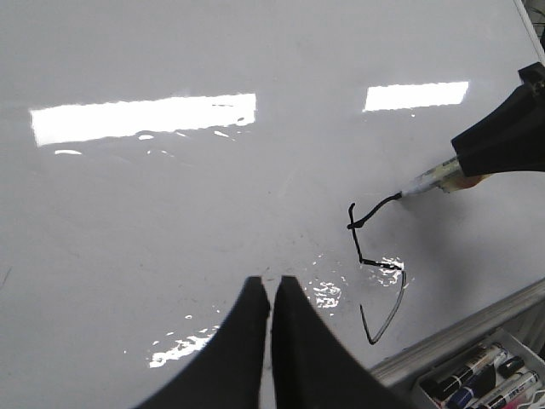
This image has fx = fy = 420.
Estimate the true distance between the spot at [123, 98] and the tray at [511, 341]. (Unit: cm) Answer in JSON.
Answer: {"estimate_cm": 62.3}
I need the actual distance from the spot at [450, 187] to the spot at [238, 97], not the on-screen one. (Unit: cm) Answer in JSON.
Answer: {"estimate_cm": 20.5}
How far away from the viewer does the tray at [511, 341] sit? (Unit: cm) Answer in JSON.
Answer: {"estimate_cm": 61.6}
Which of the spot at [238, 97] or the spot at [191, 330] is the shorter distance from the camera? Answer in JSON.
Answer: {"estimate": "spot at [191, 330]"}
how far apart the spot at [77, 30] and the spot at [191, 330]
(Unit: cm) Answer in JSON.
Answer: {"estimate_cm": 21.4}
